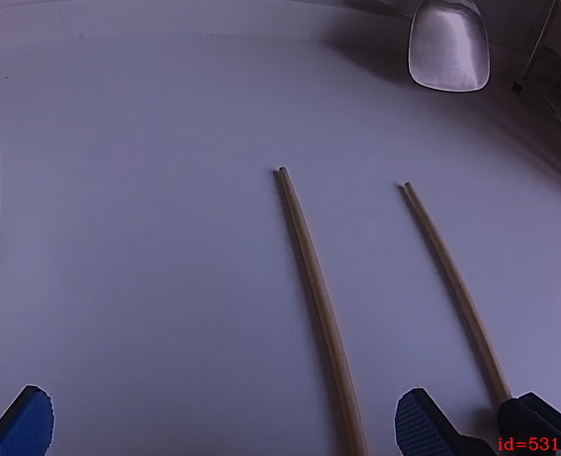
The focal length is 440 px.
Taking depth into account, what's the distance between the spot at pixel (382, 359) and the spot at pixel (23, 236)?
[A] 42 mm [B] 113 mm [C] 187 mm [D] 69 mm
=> C
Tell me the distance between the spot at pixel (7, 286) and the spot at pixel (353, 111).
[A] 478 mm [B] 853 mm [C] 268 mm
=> C
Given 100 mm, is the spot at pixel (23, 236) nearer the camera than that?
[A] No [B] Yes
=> A
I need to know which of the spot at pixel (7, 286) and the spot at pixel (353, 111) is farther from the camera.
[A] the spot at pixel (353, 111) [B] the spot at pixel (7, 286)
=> A
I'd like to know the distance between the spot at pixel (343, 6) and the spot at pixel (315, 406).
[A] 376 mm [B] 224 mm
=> A
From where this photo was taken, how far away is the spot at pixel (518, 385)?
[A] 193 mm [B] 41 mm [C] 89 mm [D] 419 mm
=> A
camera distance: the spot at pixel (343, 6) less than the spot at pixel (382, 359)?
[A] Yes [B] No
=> B
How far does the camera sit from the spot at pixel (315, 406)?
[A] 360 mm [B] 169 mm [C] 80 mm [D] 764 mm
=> B
